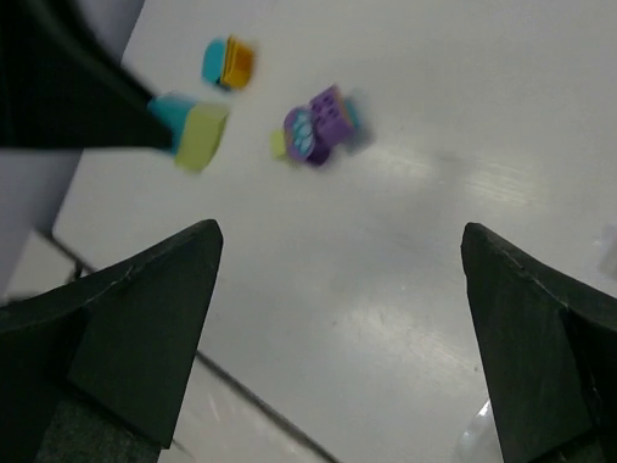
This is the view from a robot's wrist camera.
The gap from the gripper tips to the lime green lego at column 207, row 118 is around 16.3 cm.
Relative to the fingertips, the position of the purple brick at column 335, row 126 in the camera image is higher.
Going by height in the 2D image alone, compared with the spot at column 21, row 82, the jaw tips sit lower.
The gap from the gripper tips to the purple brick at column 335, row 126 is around 34.4 cm.
